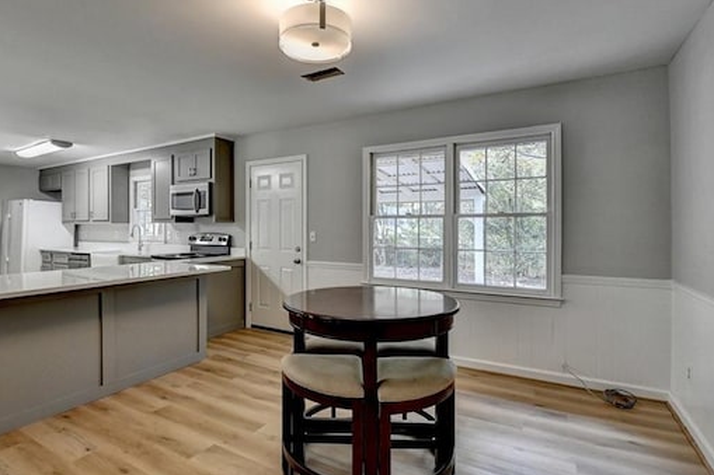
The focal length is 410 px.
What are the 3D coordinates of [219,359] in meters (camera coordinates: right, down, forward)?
(-1.29, 1.13, 3.78)

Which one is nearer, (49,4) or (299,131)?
(49,4)

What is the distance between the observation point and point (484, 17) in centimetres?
225

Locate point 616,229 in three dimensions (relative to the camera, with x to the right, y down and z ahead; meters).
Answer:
(1.91, -0.07, 3.15)

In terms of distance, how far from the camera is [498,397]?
307 centimetres

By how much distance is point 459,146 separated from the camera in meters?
3.67

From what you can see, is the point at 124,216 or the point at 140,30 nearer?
the point at 140,30

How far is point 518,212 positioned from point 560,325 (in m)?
0.95

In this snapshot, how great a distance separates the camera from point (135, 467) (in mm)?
2071

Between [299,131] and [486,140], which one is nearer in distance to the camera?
[486,140]

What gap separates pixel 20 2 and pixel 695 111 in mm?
3709

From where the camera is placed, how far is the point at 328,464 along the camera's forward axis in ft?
7.05

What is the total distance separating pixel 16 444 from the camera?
2240 millimetres

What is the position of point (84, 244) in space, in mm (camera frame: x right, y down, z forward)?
(-4579, 114, 6629)

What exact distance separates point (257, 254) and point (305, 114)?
5.93 feet

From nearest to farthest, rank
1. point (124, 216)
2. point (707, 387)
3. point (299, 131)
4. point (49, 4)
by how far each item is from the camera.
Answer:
point (49, 4)
point (707, 387)
point (299, 131)
point (124, 216)

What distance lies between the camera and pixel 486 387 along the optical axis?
128 inches

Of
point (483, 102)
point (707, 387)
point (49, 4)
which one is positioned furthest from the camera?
point (483, 102)

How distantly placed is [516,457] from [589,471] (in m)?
0.34

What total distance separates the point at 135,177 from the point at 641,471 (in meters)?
6.40

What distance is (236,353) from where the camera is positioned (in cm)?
396

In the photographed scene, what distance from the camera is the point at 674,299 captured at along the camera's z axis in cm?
297

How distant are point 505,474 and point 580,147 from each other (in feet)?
7.83
